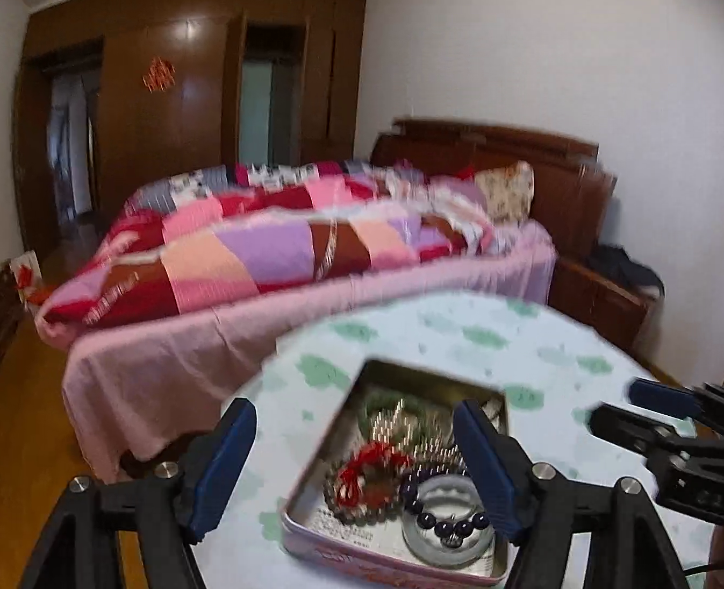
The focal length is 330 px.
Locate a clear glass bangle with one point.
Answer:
[444, 545]

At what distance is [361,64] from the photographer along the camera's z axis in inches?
117.89

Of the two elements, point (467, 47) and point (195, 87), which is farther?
point (195, 87)

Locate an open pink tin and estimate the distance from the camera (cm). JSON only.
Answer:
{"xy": [377, 572], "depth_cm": 14.8}

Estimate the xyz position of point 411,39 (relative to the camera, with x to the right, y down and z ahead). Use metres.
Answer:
(0.464, -2.342, 2.341)

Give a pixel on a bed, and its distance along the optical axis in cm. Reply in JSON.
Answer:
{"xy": [296, 247], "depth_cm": 86.7}

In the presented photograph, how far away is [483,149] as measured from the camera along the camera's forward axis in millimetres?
1879

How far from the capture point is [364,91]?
3072 millimetres

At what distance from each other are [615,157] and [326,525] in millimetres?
1992

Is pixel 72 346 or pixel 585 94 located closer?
pixel 72 346

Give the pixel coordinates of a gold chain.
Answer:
(404, 424)

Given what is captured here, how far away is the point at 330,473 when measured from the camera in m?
0.235

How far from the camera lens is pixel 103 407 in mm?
572

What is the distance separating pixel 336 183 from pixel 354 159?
238.8 centimetres

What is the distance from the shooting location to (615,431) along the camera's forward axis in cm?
12.1

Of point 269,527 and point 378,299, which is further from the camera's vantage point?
point 378,299

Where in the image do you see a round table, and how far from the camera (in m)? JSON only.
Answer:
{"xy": [538, 354], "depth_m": 0.421}

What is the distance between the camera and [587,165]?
4.378 ft

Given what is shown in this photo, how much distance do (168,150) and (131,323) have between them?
257.6 centimetres

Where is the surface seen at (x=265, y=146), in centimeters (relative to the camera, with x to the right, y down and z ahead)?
(-115.2, -180.6, 360.9)

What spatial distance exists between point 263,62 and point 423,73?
2.038 m

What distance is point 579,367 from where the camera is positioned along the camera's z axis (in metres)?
0.396
